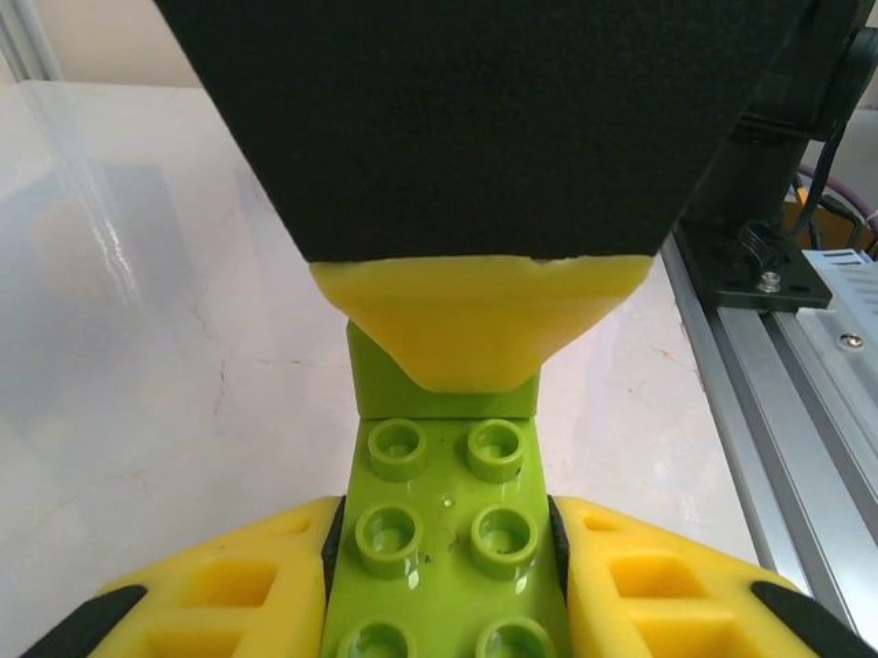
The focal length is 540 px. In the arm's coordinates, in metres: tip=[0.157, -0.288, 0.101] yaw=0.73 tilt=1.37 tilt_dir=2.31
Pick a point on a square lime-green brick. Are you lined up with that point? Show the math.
Square lime-green brick: pixel (446, 406)
Going straight down, the gripper lands at: (448, 528)
Gap right in the image ≈ -0.001 m
Gap up in the image ≈ 0.013 m
Image right, in the arm's axes = (cos(yaw), sin(yaw)) = (cos(0.73), sin(0.73)) = (0.745, 0.667)
Image up, in the arm's axes = (-sin(yaw), cos(yaw)) = (-0.667, 0.745)
Move = gap right * image right + gap up * image up = -0.001 * (0.745, 0.667) + 0.013 * (-0.667, 0.745) = (-0.009, 0.009) m
New position = tip + move = (0.157, -0.288) + (-0.009, 0.009) = (0.148, -0.279) m
Length of the move = sqrt((-0.009)^2 + 0.009^2) = 0.013 m
Lined up (within 0.02 m)? 0.013 < 0.02, so yes
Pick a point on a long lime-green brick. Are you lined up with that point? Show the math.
Long lime-green brick: pixel (446, 528)
Going straight down, the gripper lands at: (448, 528)
Gap right in the image ≈ 0.000 m
Gap up in the image ≈ -0.009 m
Image right, in the arm's axes = (cos(yaw), sin(yaw)) = (cos(0.73), sin(0.73)) = (0.745, 0.667)
Image up, in the arm's axes = (-sin(yaw), cos(yaw)) = (-0.667, 0.745)
Move = gap right * image right + gap up * image up = 0.000 * (0.745, 0.667) + (-0.009) * (-0.667, 0.745) = (0.006, -0.007) m
New position = tip + move = (0.157, -0.288) + (0.006, -0.007) = (0.163, -0.295) m
Length of the move = sqrt(0.006^2 + (-0.007)^2) = 0.009 m
Lined up (within 0.02 m)? 0.009 < 0.02, so yes
